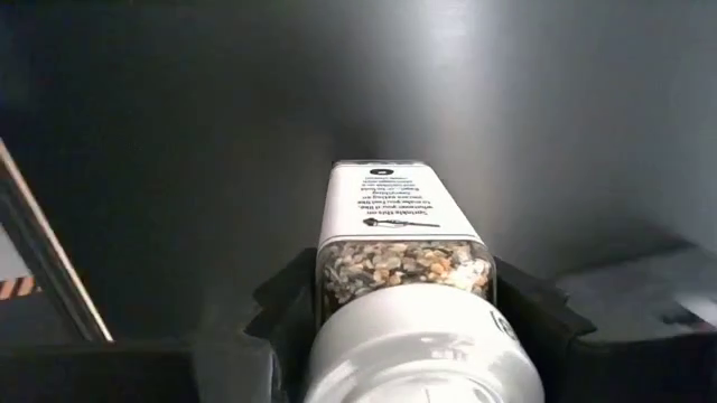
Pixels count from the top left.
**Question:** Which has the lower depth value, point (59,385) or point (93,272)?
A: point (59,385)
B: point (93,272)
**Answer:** A: point (59,385)

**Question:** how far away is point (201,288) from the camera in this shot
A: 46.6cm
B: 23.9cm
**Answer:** B: 23.9cm

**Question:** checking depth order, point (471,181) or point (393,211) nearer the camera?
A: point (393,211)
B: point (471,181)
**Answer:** A: point (393,211)

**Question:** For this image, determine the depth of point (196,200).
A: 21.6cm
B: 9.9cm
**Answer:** A: 21.6cm

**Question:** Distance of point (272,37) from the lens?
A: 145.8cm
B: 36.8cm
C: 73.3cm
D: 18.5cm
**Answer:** D: 18.5cm

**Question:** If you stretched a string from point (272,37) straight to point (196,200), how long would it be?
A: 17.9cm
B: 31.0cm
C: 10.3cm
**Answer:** C: 10.3cm

